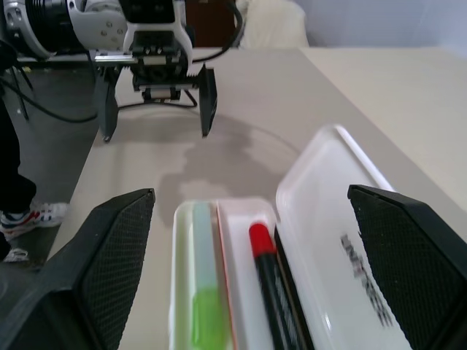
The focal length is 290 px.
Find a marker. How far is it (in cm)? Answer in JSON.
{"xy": [282, 324], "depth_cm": 19.6}
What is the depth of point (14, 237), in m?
0.978
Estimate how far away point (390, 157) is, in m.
0.348
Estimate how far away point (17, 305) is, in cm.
5.1
